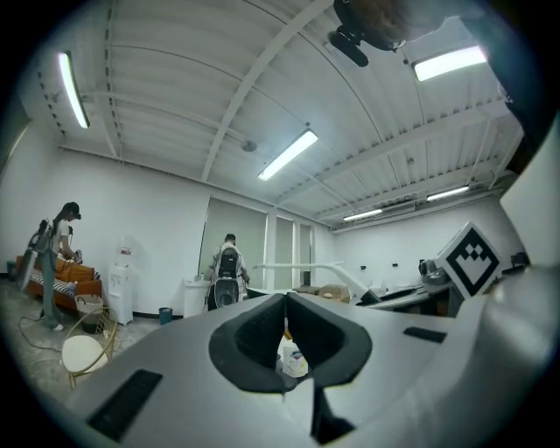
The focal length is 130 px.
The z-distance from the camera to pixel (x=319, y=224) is four hundred sixty-three centimetres.
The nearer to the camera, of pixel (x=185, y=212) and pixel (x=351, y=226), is pixel (x=185, y=212).
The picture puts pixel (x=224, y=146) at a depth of one hundred seventy-eight centimetres.
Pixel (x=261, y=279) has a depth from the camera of two hundred ninety-eight centimetres.
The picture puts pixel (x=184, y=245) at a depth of two hundred seven centimetres.
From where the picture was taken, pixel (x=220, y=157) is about one hundred ninety-nine centimetres away.
